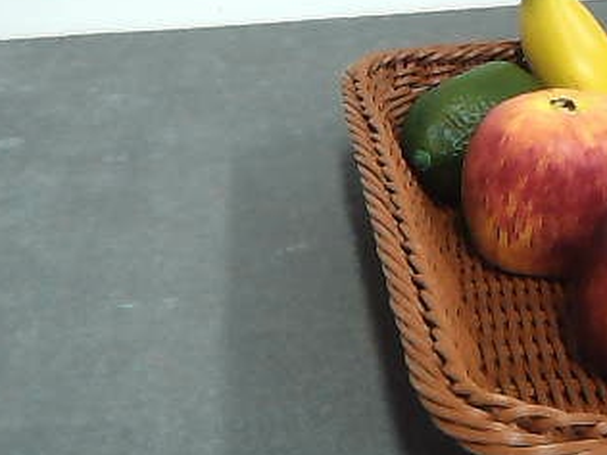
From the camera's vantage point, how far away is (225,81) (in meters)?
0.604

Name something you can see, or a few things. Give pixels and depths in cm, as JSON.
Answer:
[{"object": "red-orange apple", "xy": [554, 177], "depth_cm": 32.2}, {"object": "wicker basket", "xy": [546, 432], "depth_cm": 21.0}, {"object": "green fruit", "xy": [460, 116], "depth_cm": 39.0}]

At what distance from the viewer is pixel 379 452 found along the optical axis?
0.943ft

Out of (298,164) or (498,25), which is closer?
(298,164)

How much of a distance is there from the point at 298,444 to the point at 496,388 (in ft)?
0.231

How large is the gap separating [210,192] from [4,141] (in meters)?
0.155

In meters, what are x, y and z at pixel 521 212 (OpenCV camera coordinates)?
(0.081, -0.006, 0.331)

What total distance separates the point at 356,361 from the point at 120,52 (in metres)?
0.417

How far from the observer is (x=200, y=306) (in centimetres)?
36.7

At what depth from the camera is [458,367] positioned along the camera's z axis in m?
0.230

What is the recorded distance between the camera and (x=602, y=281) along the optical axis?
0.903 feet

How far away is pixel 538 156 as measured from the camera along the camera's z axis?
32.4 cm

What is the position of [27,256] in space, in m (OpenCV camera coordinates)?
(-0.130, 0.014, 0.406)

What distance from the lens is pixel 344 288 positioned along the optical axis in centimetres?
37.3

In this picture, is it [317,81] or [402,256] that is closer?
[402,256]

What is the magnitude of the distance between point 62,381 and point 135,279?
73 millimetres

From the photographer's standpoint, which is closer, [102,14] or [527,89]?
[527,89]

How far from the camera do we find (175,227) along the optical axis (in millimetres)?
426
